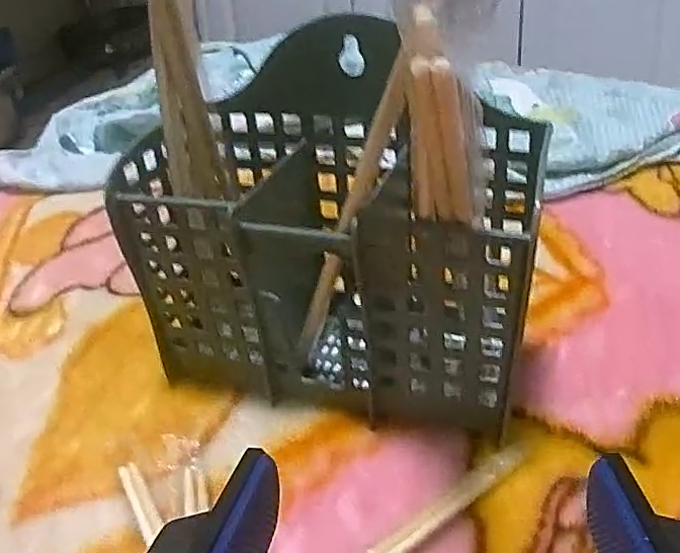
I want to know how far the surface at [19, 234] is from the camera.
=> That's 465 millimetres.
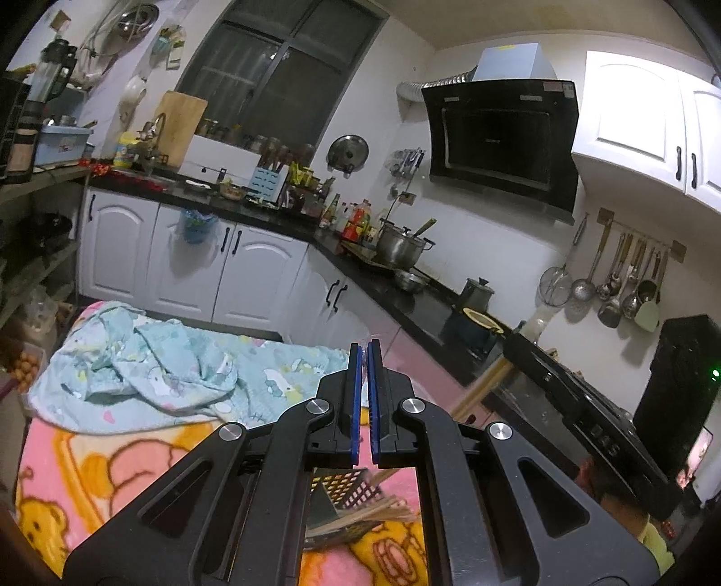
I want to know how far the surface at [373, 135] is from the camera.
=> That's 1893 millimetres.
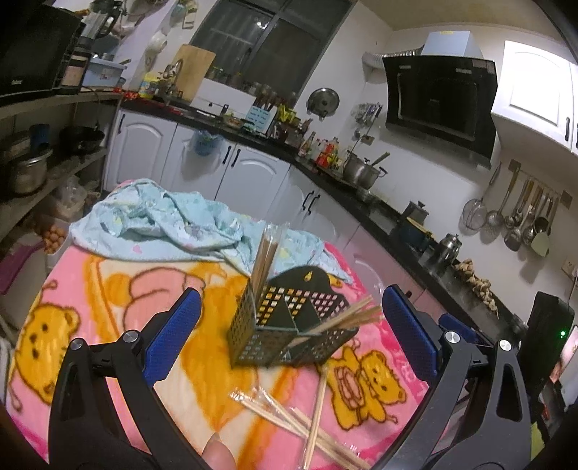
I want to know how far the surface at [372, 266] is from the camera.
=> That's 769 millimetres.
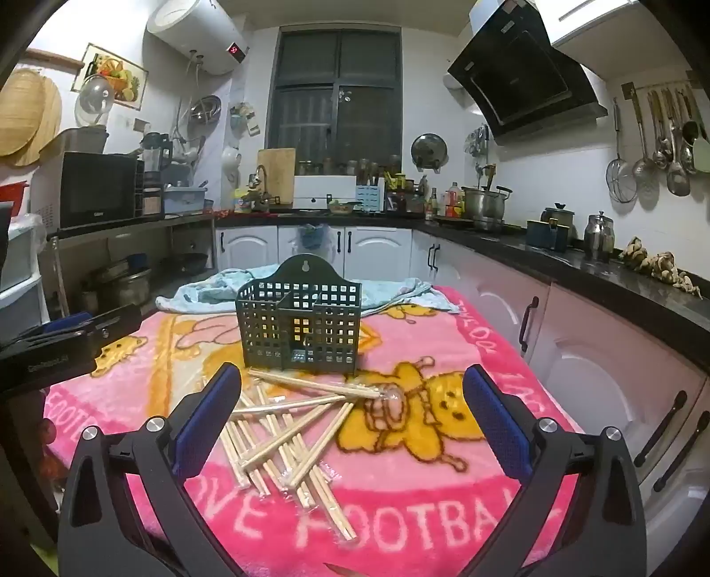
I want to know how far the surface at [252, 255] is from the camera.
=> That's 1630 millimetres.
